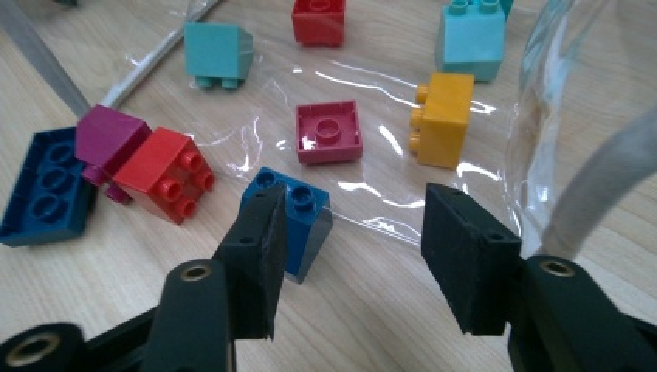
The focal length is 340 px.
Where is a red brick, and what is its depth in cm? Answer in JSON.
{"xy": [166, 175], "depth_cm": 14.2}
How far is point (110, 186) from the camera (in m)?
0.158
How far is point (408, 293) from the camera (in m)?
0.138
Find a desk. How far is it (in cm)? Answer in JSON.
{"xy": [372, 309], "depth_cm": 13.6}
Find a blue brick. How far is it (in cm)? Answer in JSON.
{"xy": [299, 222], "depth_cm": 12.7}
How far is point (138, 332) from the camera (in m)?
0.061
